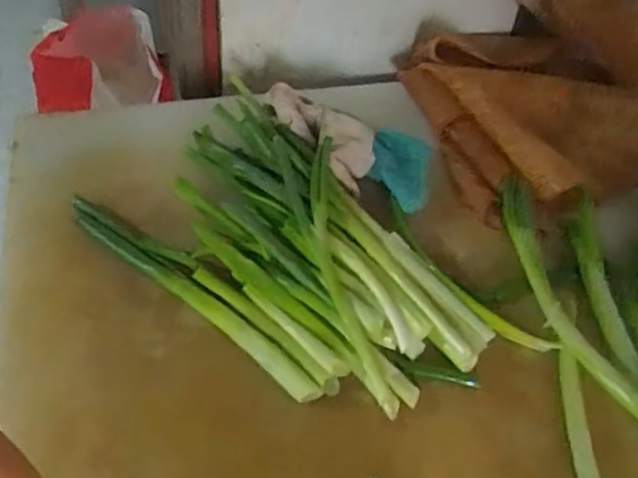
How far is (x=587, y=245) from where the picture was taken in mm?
735

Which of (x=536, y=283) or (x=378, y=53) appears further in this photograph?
(x=378, y=53)

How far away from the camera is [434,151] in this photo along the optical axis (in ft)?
2.47

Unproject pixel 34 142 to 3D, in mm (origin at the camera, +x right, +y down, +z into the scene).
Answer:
(-333, -112, 758)

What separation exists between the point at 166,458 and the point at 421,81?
541 mm

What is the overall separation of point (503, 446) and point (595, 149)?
1.355ft

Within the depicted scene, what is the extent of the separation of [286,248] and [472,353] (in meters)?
0.20

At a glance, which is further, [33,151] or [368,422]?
[33,151]

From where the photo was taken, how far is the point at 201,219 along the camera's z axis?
65.9cm

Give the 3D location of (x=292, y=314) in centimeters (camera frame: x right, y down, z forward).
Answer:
(-2.5, 6.9, 60.9)

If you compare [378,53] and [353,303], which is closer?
[353,303]

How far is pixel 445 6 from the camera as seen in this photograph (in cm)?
89.5

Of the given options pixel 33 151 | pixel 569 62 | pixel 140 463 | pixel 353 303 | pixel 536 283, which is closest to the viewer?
pixel 140 463

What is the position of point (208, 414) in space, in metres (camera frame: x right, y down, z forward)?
(-0.093, 0.146, 0.557)

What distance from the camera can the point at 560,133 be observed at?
0.81 metres

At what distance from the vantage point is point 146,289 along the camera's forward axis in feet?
2.02

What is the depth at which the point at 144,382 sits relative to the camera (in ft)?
1.85

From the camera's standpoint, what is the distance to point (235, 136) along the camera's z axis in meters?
0.73

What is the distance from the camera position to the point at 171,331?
59.3 cm

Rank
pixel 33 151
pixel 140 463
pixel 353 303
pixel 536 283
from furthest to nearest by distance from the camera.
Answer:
1. pixel 33 151
2. pixel 536 283
3. pixel 353 303
4. pixel 140 463

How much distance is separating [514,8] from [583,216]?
12.83 inches

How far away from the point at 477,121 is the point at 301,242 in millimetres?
259

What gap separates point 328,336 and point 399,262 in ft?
0.36
